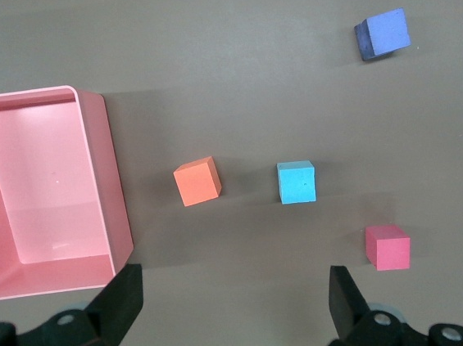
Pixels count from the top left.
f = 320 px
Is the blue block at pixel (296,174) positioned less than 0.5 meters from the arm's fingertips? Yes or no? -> Yes.
